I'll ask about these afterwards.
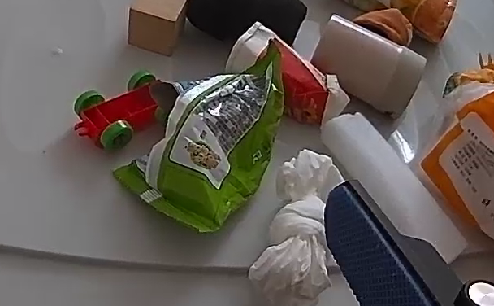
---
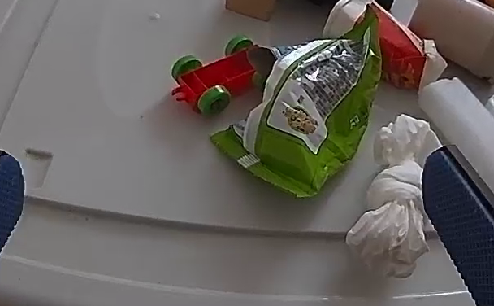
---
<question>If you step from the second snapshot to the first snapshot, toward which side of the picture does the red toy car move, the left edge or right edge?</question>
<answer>Left edge.</answer>
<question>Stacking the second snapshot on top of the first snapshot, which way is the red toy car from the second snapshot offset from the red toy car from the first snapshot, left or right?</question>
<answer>Right.</answer>
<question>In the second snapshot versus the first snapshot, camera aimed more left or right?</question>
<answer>Left.</answer>
